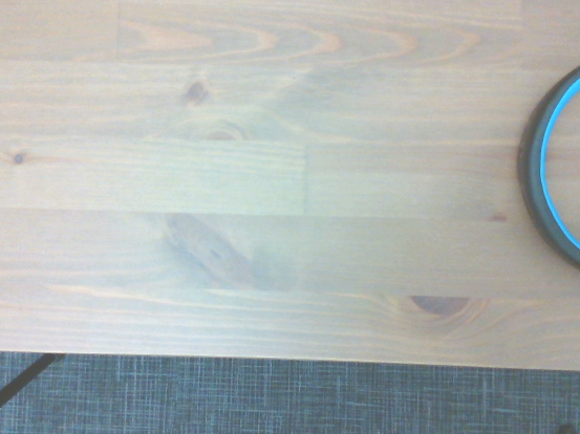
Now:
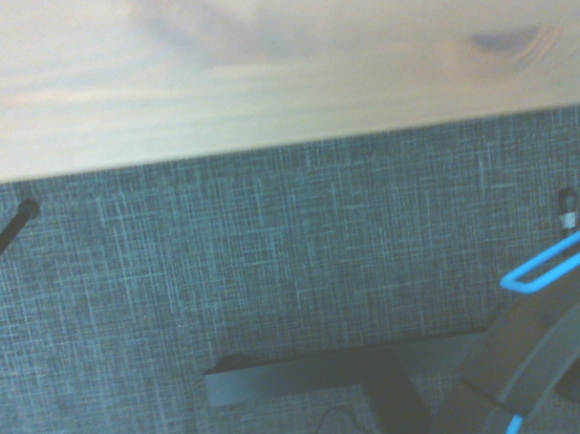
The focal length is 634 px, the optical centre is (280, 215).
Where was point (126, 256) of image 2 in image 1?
[127, 409]
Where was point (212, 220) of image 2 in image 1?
[216, 389]
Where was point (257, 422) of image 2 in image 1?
out of view
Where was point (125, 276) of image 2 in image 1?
[121, 429]
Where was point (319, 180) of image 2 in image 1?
[324, 370]
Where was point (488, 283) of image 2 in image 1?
out of view
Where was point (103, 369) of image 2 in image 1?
out of view
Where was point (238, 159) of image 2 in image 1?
hidden
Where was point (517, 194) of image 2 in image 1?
[518, 421]
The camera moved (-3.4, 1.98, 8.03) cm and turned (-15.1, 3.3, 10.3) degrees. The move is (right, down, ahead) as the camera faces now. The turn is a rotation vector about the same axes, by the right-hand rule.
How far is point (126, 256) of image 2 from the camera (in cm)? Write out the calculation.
Same point in image 1: (127, 409)
Lens distortion: small
Without the rotation = (127, 409) rotated by (15.1, -3.3, -10.3) degrees = (118, 265)
Parallax in y = 265 - 256 = 9 px, too small to triangulate
Estimated depth ≈ 112.8 cm
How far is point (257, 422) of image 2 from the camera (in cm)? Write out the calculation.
Same point in image 1: out of view, so can't triangulate
Estimated depth ≈ 121.0 cm
